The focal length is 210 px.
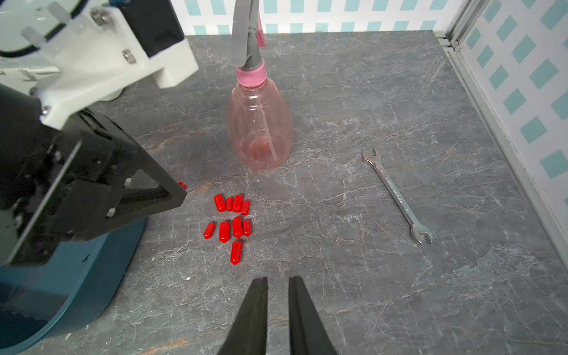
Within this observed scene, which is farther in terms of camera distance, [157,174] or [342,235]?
[342,235]

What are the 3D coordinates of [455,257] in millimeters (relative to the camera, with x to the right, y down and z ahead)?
(199, 87, 250)

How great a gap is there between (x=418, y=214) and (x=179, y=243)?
307 millimetres

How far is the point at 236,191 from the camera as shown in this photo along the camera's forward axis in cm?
29.3

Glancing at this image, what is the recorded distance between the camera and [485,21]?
0.428 metres

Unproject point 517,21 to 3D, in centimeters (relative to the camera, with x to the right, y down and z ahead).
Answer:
(40.6, -25.2, 37.1)

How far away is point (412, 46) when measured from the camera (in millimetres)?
448

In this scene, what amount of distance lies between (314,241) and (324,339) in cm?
20.1

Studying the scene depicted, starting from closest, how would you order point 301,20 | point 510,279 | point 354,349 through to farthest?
point 354,349 < point 510,279 < point 301,20

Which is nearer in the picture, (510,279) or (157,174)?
(157,174)

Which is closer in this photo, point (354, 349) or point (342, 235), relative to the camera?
point (354, 349)

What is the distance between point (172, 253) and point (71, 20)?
8.87 inches

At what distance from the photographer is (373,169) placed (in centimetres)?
30.7

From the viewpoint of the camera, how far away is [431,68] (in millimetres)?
413

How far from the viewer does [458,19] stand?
470 mm

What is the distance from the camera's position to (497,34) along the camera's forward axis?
0.407 metres

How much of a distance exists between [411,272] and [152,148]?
39.9 cm

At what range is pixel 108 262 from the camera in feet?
0.694

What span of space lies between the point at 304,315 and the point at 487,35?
61.7 cm

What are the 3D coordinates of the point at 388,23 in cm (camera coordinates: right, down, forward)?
(24.5, -33.7, 49.3)

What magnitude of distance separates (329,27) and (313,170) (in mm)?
388

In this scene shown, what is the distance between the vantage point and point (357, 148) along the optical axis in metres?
0.325

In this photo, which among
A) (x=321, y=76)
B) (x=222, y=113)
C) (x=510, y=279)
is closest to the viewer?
(x=510, y=279)
